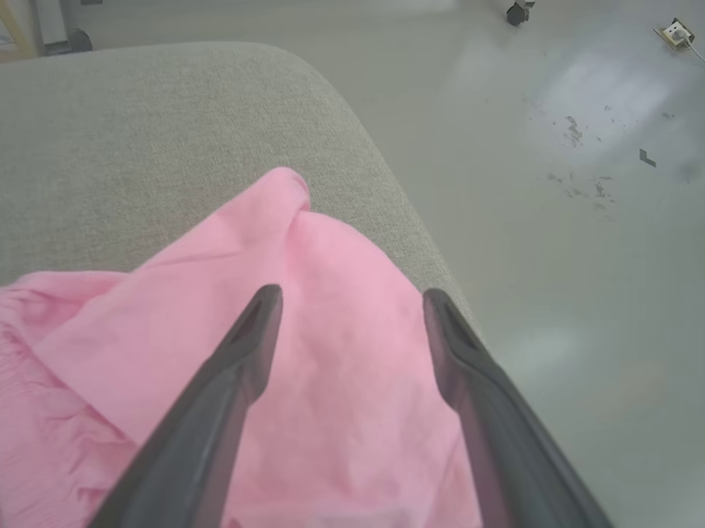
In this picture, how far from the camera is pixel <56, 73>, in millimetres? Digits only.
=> 247
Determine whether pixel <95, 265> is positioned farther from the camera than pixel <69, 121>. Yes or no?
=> No
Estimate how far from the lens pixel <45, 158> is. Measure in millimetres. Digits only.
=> 207
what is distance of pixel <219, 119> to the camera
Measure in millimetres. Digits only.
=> 258
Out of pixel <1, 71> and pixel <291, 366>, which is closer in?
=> pixel <291, 366>
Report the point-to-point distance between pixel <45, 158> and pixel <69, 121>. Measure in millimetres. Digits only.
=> 34
